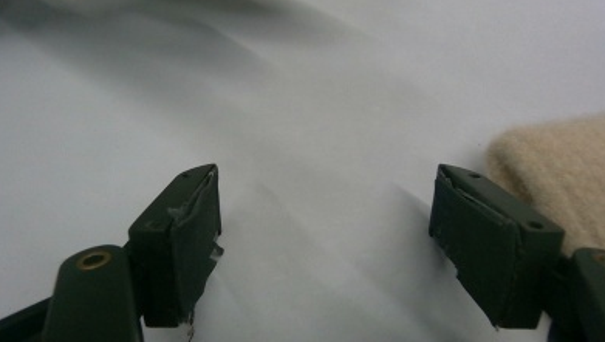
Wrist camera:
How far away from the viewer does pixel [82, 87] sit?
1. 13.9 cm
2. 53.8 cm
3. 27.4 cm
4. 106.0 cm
1
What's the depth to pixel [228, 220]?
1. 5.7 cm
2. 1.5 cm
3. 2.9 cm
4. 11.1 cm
4
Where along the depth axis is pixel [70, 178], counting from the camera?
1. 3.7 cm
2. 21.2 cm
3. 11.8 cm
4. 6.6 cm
3
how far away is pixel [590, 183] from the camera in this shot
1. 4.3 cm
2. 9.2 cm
2
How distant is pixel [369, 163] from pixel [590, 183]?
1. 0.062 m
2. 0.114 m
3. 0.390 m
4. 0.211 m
1
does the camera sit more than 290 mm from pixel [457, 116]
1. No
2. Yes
1
